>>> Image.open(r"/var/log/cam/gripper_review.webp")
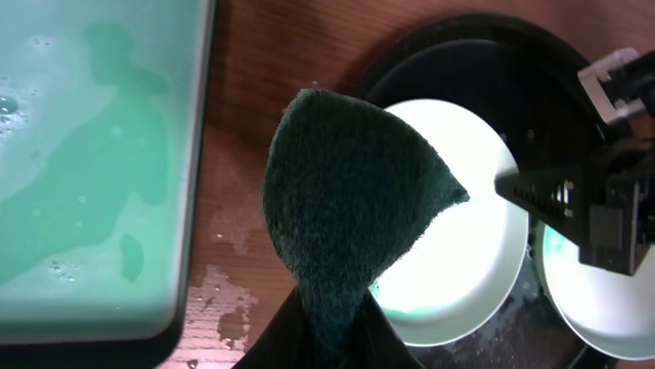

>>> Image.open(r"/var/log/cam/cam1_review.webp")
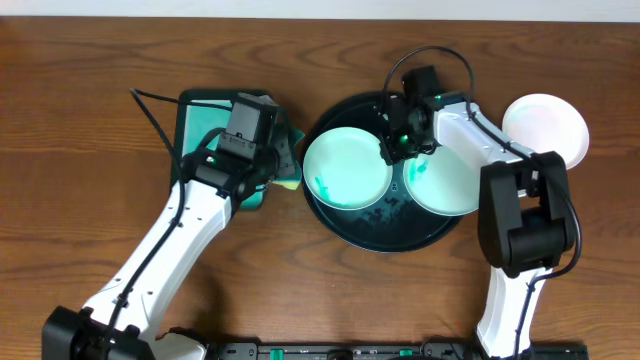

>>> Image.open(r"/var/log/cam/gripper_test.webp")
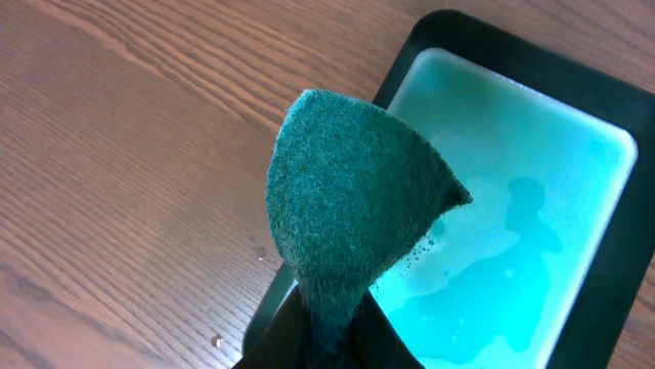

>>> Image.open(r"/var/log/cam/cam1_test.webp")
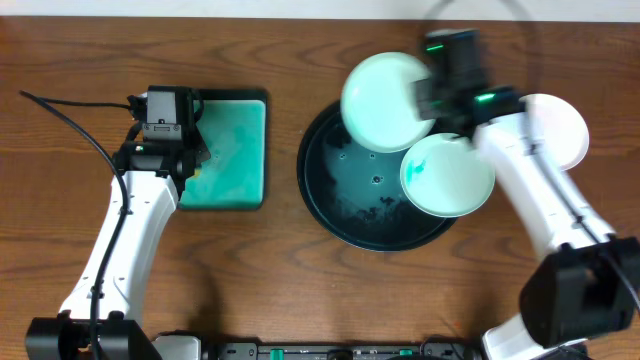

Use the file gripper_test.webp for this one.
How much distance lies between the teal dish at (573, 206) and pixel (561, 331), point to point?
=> 8.5 cm
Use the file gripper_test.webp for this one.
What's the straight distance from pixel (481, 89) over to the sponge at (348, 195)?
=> 21.7 cm
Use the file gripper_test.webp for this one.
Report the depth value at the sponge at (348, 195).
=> 7.4 cm
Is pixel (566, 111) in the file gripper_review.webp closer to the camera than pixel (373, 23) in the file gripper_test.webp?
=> no
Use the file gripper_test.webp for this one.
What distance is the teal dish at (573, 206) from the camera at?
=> 23.0 cm
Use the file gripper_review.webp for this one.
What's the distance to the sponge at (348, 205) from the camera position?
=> 7.7 cm
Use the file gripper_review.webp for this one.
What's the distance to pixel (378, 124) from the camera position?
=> 8.2 cm
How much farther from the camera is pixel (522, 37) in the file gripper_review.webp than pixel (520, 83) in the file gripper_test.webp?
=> 5.7 cm
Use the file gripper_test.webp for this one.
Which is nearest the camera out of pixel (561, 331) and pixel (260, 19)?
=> pixel (561, 331)
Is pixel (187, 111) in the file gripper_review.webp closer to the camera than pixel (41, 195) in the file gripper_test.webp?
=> yes
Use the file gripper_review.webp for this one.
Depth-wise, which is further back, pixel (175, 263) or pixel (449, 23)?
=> pixel (449, 23)
